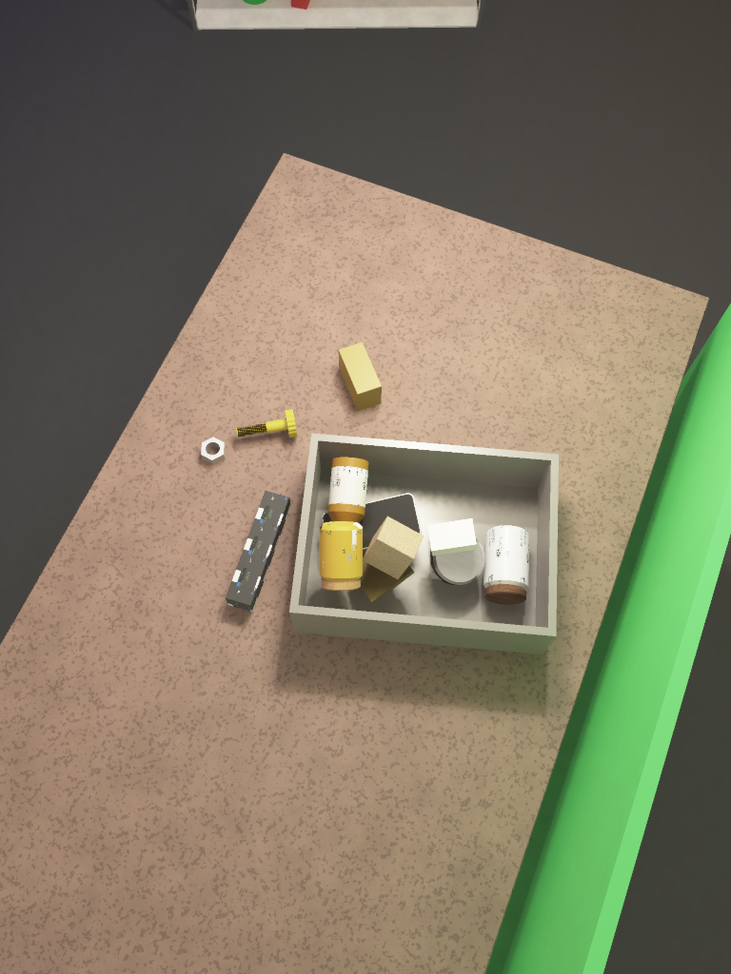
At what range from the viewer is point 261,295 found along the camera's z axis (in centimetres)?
180.4

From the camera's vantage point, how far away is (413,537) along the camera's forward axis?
4.821ft

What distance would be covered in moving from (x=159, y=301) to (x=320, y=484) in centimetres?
121.2

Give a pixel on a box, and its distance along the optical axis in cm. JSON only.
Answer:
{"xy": [258, 551], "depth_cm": 156.8}

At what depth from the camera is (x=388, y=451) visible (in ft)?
5.148

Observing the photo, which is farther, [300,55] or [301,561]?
[300,55]

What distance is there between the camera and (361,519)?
1538mm

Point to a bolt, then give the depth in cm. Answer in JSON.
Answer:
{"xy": [271, 426], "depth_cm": 166.2}

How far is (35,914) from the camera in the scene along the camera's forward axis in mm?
1392

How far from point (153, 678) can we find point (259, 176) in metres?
1.764

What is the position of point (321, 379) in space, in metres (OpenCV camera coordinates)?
(-0.080, -0.193, 1.736)

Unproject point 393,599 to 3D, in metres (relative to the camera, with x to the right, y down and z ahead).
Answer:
(0.046, 0.184, 1.575)

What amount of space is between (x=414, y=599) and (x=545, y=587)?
8.60 inches

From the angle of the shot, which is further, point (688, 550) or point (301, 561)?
point (301, 561)

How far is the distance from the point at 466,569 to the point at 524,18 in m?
2.256

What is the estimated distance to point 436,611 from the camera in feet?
5.145

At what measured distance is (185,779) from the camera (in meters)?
1.466

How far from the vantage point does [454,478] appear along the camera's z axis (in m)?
1.648

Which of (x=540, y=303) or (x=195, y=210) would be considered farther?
(x=195, y=210)
